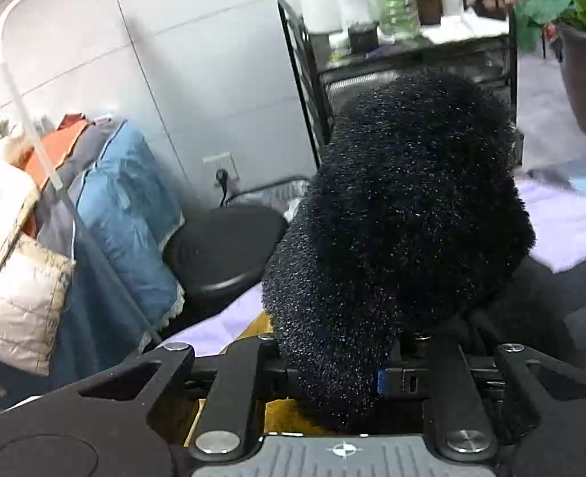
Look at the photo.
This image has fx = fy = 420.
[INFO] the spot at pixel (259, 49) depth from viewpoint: 101.9 centimetres.
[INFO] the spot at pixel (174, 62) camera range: 103.1 centimetres.
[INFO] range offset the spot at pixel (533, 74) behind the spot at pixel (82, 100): 96.0 centimetres.
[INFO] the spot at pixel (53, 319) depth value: 61.6 centimetres.
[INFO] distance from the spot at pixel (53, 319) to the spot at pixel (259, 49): 79.5 centimetres.
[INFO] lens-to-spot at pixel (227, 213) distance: 104.3 centimetres.
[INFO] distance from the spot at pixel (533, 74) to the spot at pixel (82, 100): 226.2 centimetres.
